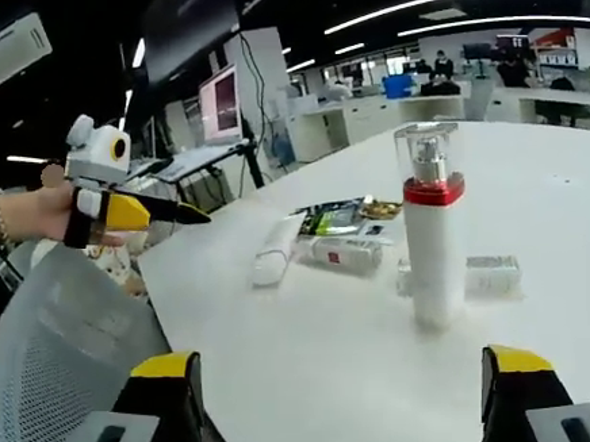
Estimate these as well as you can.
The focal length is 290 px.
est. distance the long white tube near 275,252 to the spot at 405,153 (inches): 9.2
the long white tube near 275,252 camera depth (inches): 14.7
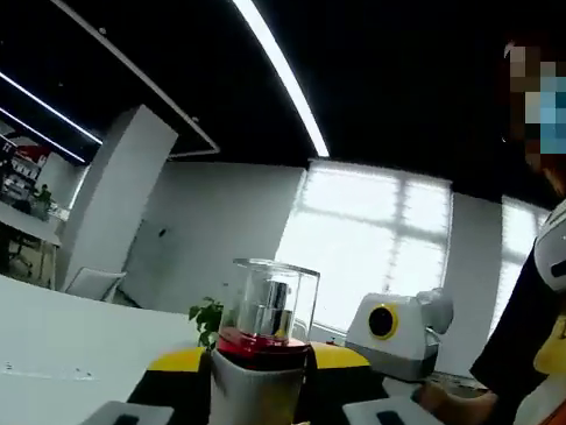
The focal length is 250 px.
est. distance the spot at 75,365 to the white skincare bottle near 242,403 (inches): 25.8
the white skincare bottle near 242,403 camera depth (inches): 3.1
